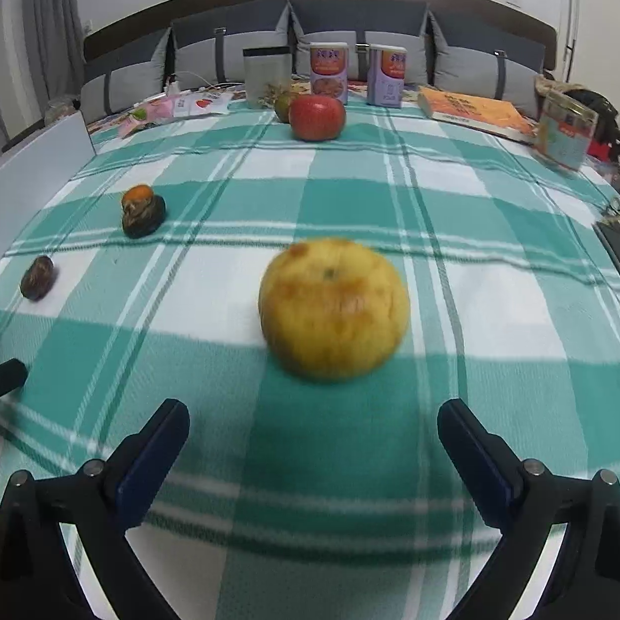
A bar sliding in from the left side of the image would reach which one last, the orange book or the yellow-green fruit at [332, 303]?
the orange book

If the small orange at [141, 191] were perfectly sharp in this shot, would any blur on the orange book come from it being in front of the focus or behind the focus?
behind the focus

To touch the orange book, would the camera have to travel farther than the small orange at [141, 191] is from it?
yes

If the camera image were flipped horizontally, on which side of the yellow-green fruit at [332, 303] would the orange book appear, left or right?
left

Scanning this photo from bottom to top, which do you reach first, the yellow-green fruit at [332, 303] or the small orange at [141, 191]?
the yellow-green fruit

